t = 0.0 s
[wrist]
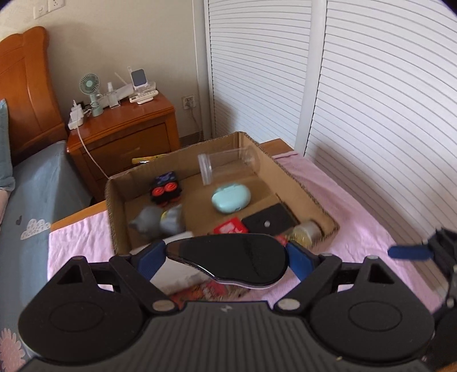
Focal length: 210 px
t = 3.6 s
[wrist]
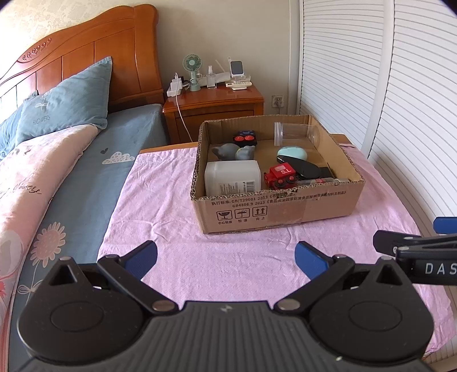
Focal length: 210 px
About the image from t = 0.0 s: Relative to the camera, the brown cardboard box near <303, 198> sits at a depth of 0.27 m.
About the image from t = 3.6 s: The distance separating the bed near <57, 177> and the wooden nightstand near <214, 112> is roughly 0.72 m.
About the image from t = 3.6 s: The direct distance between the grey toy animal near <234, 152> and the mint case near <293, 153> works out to 0.11 m.
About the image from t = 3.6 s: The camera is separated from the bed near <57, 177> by 0.55 m.
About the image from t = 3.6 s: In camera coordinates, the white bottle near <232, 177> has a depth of 0.31 m.
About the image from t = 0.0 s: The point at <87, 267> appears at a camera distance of 0.08 m.
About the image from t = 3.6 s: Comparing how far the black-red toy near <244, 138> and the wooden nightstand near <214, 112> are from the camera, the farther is the wooden nightstand.
